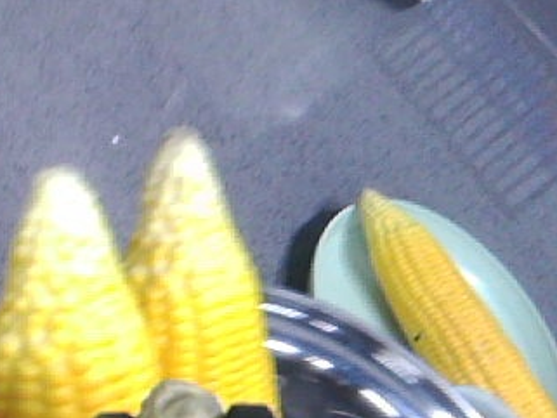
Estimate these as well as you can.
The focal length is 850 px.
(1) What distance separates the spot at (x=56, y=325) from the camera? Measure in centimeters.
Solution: 17.6
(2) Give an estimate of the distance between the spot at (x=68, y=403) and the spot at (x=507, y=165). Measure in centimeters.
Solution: 64.5
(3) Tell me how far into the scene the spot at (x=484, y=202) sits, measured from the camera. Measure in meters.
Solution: 0.713
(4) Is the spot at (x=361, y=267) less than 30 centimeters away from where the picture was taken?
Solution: No.
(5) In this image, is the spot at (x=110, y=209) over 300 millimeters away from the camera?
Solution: Yes.
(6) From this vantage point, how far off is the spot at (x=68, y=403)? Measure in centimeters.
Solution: 17.8
